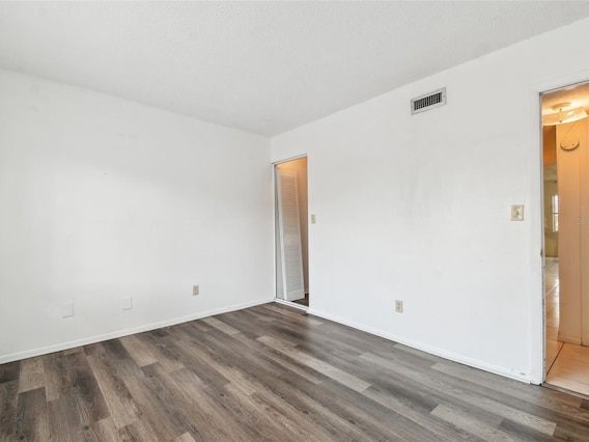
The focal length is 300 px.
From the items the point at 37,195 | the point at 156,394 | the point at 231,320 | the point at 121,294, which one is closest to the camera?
the point at 156,394

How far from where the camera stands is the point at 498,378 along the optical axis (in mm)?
2295

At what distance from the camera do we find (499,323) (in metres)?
2.37

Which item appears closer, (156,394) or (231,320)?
(156,394)

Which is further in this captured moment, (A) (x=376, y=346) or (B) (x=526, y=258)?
(A) (x=376, y=346)

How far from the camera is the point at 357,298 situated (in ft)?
11.0

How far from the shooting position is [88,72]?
2522 mm

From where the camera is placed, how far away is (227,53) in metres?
2.28

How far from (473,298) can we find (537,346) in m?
0.48

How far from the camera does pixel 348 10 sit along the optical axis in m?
1.86

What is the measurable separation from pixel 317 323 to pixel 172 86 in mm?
2968

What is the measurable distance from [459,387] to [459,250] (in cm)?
104

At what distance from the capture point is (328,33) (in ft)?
6.85

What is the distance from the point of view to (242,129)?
413 cm

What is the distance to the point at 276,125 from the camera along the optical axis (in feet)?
13.1

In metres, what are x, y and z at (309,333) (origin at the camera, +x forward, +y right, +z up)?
(3.20, 0.15, -1.20)

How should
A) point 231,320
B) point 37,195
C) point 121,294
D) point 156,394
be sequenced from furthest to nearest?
1. point 231,320
2. point 121,294
3. point 37,195
4. point 156,394

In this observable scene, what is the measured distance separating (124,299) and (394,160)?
3.13 m

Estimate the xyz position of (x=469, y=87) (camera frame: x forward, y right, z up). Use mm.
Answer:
(2506, 1422, 1089)

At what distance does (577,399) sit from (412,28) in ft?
8.77

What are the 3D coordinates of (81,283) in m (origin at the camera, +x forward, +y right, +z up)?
(2.81, -2.07, -0.61)

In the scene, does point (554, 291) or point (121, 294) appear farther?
point (554, 291)

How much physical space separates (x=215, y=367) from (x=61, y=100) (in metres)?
2.82
